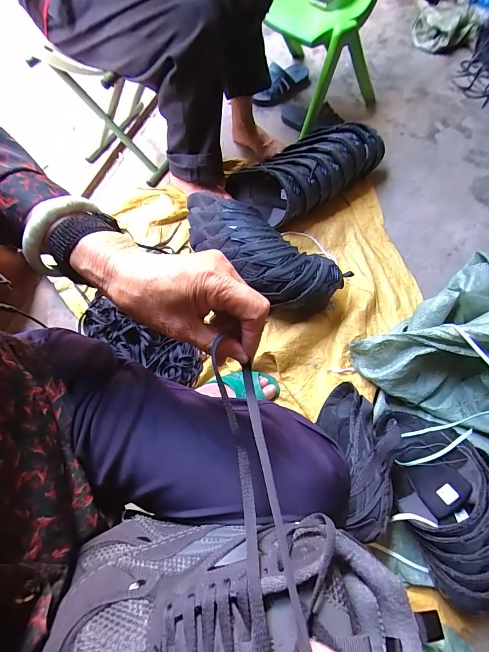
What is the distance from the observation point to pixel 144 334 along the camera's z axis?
73.6 centimetres

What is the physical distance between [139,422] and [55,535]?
102 mm

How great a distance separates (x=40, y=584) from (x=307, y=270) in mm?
625

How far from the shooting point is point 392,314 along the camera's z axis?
2.652 feet

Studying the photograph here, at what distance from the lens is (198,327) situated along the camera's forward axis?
0.250 meters

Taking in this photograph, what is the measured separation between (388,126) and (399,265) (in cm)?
54.1

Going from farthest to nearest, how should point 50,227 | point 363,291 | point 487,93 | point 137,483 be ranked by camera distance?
point 487,93 → point 363,291 → point 137,483 → point 50,227

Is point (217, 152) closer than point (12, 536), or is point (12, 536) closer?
point (12, 536)

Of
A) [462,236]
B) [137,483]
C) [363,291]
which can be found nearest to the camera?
[137,483]

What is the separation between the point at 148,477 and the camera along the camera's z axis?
0.290 meters

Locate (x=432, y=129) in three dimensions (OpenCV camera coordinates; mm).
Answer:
(627, -656, 1072)

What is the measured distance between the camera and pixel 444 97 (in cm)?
113.3

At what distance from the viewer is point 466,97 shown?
3.743 ft

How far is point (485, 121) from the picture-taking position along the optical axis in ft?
3.586

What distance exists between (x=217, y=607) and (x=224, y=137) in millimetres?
1157

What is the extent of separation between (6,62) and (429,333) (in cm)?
119.1

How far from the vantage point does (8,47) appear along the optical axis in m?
0.779

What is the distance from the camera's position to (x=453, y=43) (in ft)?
3.959

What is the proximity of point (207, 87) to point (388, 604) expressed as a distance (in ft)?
2.556

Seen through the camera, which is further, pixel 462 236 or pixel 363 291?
pixel 462 236

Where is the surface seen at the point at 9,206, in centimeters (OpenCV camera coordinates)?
(-18.2, -9.2, 24.9)

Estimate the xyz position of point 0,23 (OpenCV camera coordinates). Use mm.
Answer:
(-560, -694, 739)
